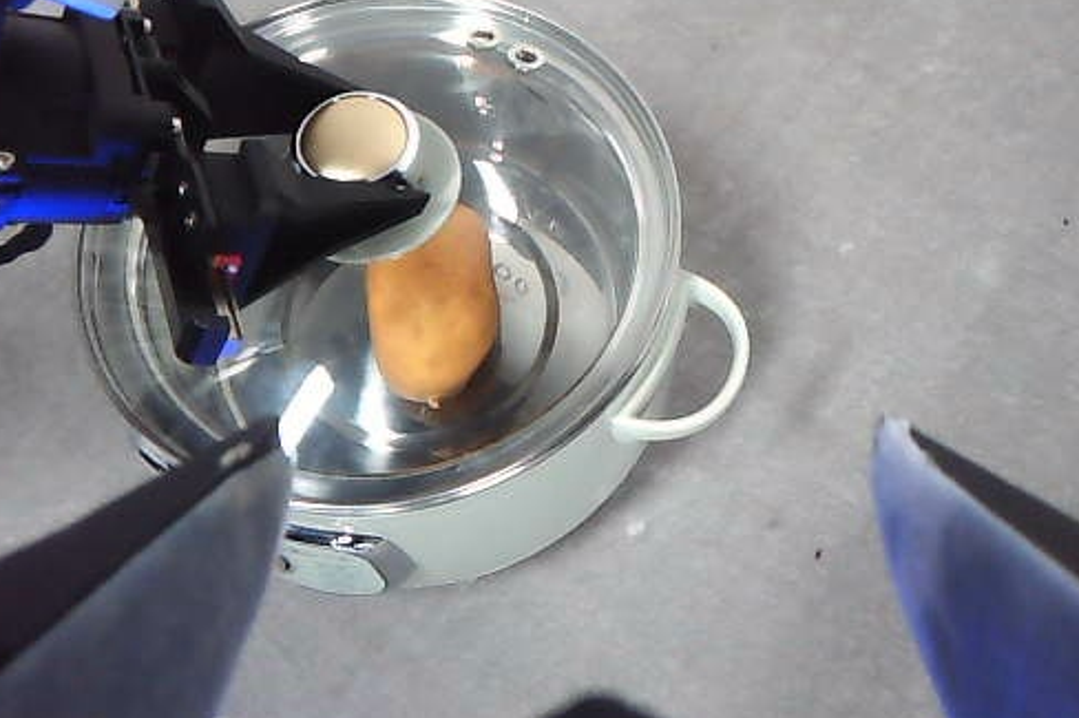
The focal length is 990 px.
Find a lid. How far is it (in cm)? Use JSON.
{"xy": [562, 157], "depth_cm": 45.6}
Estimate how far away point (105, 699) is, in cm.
8.7
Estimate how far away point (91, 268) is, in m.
0.400
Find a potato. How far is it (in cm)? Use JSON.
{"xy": [430, 297], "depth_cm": 41.2}
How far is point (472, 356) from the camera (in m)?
0.425
